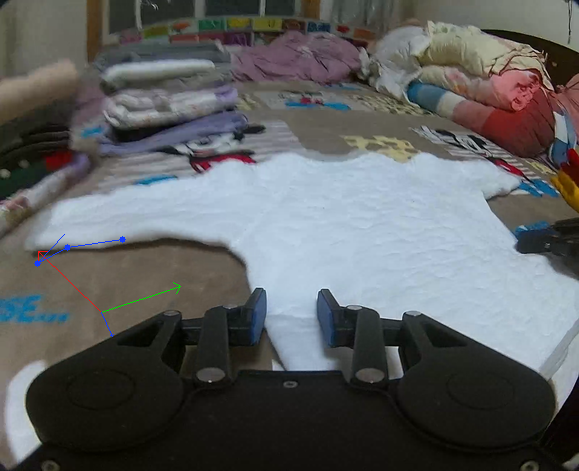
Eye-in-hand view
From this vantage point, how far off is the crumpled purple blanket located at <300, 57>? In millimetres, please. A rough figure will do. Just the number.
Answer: 1254
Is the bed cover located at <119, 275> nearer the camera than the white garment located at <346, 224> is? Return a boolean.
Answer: True
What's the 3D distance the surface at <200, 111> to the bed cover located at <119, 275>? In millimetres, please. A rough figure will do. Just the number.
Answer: 343
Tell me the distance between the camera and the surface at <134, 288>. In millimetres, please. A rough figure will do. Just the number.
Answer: 164
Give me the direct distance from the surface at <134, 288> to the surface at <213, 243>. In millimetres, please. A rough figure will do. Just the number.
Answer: 69
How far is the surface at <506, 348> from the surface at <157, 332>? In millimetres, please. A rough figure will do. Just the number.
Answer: 202
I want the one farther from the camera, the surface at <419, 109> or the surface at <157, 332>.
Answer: surface at <419, 109>
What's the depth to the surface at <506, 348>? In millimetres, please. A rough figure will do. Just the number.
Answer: 125
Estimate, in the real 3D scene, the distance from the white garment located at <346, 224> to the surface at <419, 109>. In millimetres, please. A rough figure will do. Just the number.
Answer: 868
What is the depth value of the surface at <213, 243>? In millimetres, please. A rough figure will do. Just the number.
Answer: 195
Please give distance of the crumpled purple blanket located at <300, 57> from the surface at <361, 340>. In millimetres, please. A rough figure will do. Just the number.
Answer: 1538
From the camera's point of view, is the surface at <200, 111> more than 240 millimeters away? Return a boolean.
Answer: True
